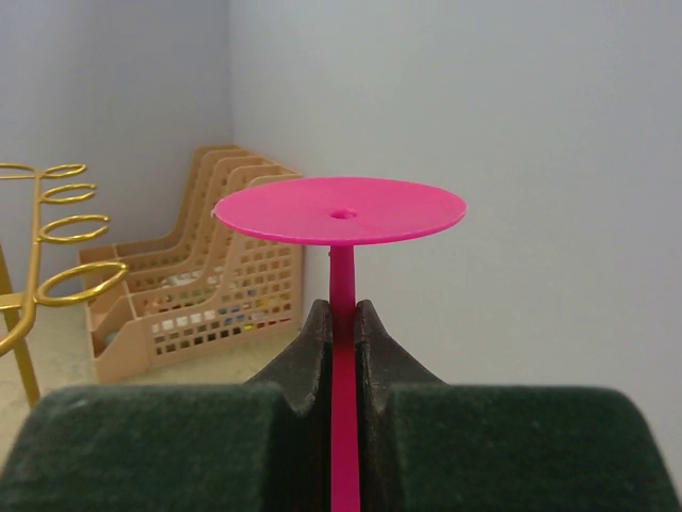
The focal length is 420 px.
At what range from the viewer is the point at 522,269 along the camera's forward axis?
340 mm

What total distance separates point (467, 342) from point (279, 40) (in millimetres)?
535

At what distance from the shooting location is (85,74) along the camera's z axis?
0.718m

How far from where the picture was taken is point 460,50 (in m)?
0.358

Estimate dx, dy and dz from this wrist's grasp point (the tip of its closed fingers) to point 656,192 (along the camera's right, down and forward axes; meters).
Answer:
(0.188, -0.057, 0.100)

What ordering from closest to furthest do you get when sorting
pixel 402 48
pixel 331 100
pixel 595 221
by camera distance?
pixel 595 221, pixel 402 48, pixel 331 100

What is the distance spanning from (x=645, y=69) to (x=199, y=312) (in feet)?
1.933

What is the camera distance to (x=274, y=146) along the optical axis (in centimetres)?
72.9

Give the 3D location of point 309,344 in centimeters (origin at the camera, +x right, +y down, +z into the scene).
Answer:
(-0.9, 1.9, 9.9)

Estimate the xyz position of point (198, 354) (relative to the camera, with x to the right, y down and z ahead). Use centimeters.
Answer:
(-23.5, 14.6, 65.8)

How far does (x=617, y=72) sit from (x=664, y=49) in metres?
0.025

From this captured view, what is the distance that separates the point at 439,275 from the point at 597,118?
20.2 centimetres

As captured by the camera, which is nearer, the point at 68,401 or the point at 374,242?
the point at 68,401

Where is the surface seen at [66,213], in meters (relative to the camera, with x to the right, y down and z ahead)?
(-0.529, -0.090, 0.778)

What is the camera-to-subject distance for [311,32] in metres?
0.566

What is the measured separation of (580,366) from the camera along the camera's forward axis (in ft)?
1.011

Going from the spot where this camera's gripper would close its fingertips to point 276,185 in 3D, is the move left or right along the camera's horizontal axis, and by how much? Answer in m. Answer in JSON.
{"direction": "left", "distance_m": 0.025}

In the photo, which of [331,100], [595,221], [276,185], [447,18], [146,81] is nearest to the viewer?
[276,185]

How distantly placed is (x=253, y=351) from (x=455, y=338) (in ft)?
1.229

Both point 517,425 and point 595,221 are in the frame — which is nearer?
point 517,425

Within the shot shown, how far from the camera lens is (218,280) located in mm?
723

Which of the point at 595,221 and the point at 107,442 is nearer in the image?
the point at 107,442

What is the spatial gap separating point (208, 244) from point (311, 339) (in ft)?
2.601

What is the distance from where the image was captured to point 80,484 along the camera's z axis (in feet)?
0.099

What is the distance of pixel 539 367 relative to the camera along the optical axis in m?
0.339

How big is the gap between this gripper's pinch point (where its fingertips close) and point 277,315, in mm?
582

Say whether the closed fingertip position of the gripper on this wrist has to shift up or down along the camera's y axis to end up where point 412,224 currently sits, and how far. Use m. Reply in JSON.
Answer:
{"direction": "up", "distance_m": 0.026}
